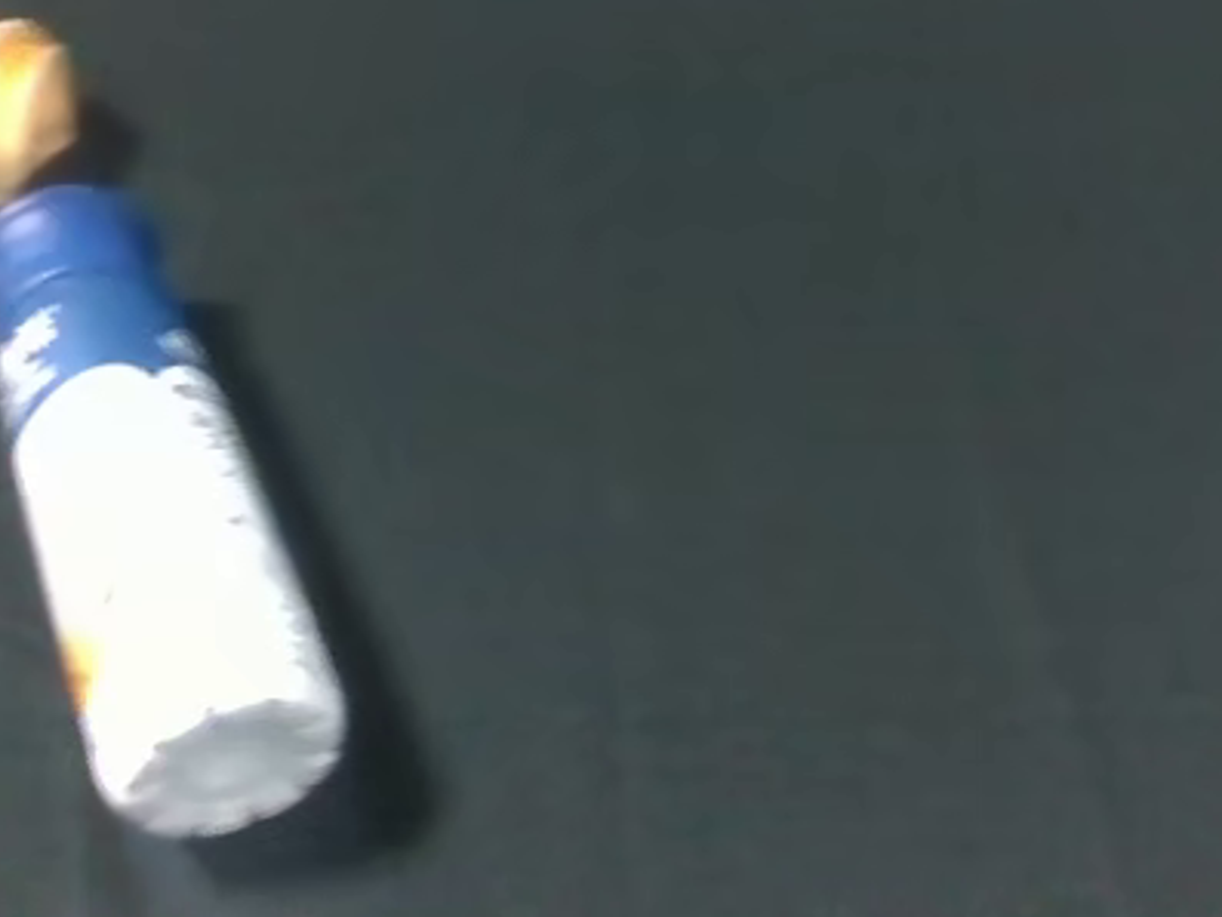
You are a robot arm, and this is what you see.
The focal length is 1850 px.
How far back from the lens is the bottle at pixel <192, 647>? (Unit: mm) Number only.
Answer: 363
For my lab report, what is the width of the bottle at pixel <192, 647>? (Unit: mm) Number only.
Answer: 47
